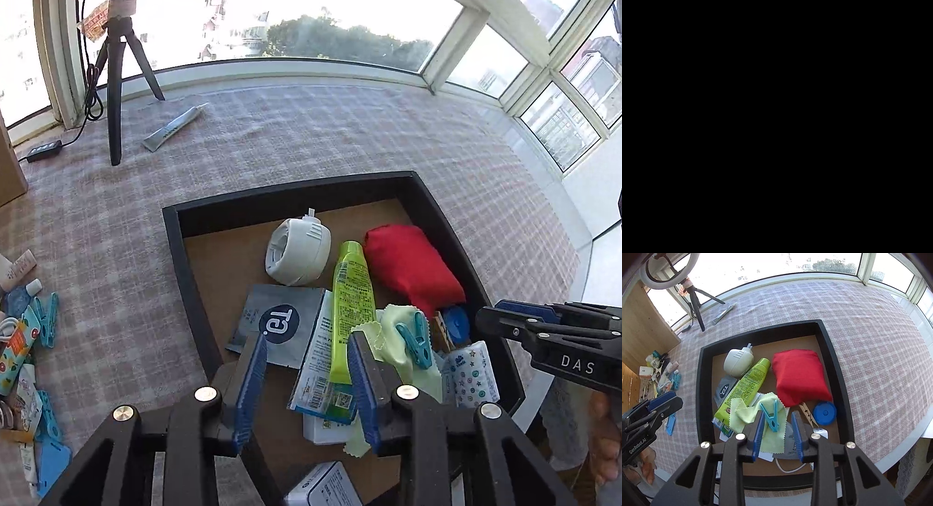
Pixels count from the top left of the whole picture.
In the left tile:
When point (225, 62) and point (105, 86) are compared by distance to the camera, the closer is point (105, 86).
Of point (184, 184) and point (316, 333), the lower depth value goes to point (316, 333).
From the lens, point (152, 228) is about 269 mm away.
